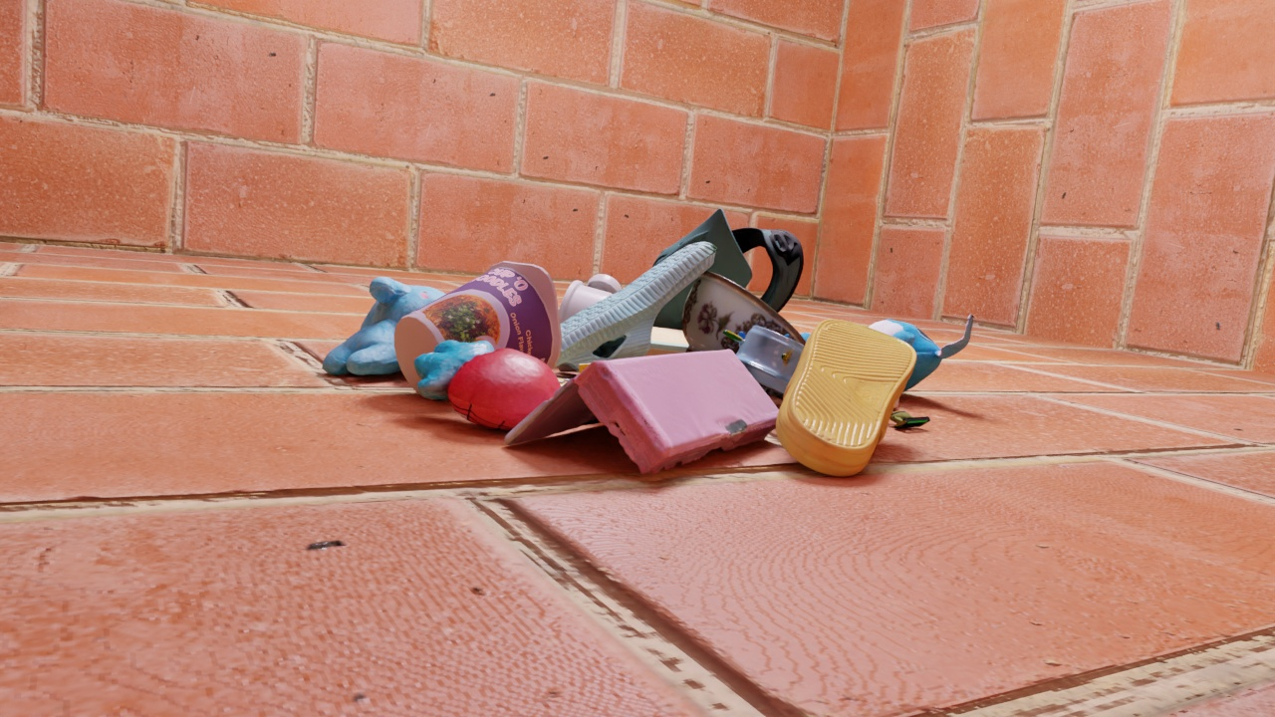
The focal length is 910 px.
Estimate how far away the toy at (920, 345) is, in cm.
115.5
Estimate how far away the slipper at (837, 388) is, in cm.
81.8
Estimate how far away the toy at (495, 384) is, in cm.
76.4
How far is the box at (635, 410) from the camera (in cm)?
75.6
